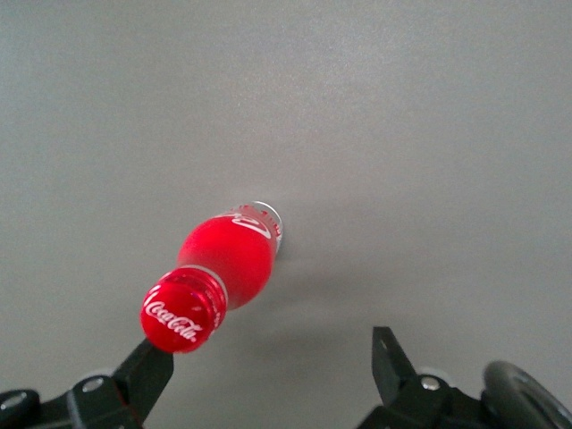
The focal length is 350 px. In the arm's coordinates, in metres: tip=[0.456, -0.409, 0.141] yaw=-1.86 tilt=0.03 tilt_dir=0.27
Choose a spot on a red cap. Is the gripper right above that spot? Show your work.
Red cap: at (183, 308)
Going straight down, the gripper lands at: (282, 259)
Gap right in the picture ≈ -0.024 m
Gap up in the picture ≈ 0.028 m, after correcting for the viewing angle (in raw pixels, the point is below the landing spot)
Picture right, in the arm's axes = (cos(yaw), sin(yaw)) = (cos(-1.86), sin(-1.86)) = (-0.285, -0.958)
Picture up, in the arm's axes = (-sin(yaw), cos(yaw)) = (0.958, -0.285)
Move = gap right × picture right + gap up × picture up = -0.024 × (-0.285, -0.958) + 0.028 × (0.958, -0.285) = (0.034, 0.015) m
Target = tip + move = (0.456, -0.409) + (0.034, 0.015) = (0.490, -0.394) m
Length of the move = √(0.034² + 0.015²) = 0.037 m
Lined up (within 0.02 m)? 0.037 ≥ 0.02, so no
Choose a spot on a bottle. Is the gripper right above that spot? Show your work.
Bottle: at (225, 259)
Going straight down, the gripper lands at: (282, 259)
Gap right in the picture ≈ -0.018 m
Gap up in the picture ≈ 0.035 m
Picture right, in the arm's axes = (cos(yaw), sin(yaw)) = (cos(-1.86), sin(-1.86)) = (-0.285, -0.958)
Picture up, in the arm's axes = (-sin(yaw), cos(yaw)) = (0.958, -0.285)
Move = gap right × picture right + gap up × picture up = -0.018 × (-0.285, -0.958) + 0.035 × (0.958, -0.285) = (0.039, 0.007) m
Target = tip + move = (0.456, -0.409) + (0.039, 0.007) = (0.495, -0.402) m
Length of the move = √(0.039² + 0.007²) = 0.040 m
Lined up (within 0.02 m)? 0.040 ≥ 0.02, so no
